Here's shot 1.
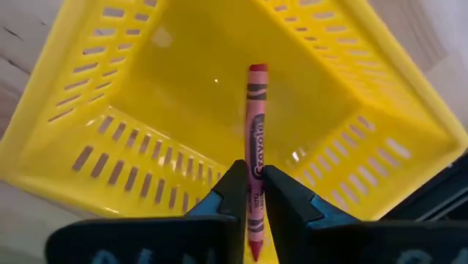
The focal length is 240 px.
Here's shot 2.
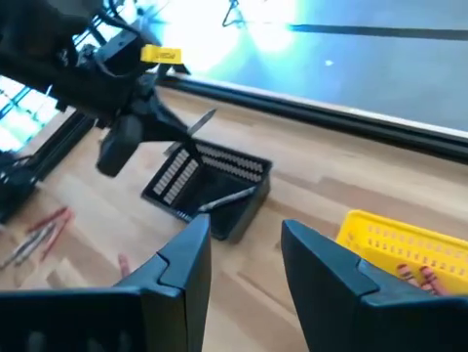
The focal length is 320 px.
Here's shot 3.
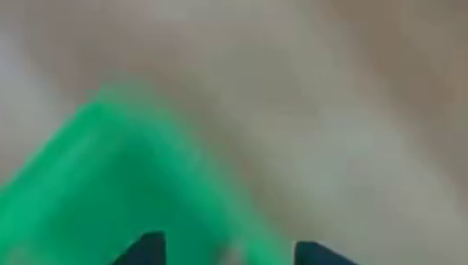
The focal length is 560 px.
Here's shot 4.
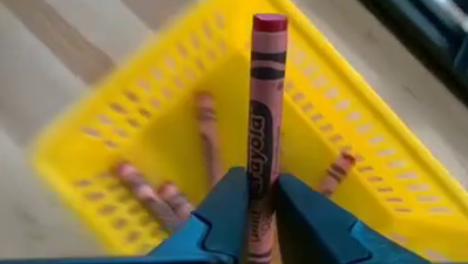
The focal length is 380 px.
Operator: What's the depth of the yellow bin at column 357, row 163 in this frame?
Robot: Approx. 0.193 m.
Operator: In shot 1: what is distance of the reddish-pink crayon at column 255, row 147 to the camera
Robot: Approx. 0.099 m.
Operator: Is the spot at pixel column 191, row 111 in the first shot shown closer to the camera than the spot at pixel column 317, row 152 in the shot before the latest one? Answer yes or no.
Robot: Yes.
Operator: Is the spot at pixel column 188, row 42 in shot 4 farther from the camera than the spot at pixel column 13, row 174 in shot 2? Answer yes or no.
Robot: No.
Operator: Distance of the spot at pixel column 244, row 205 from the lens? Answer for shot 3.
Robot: Approx. 0.230 m.
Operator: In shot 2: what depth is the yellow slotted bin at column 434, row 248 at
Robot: Approx. 0.277 m.
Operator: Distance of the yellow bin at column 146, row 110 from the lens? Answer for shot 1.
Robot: Approx. 0.130 m.
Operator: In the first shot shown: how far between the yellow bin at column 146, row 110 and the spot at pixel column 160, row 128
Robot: Approx. 0.013 m.
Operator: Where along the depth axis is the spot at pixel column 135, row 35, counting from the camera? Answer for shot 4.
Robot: Approx. 0.198 m.
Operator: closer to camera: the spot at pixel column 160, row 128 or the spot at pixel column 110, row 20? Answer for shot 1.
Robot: The spot at pixel column 110, row 20.
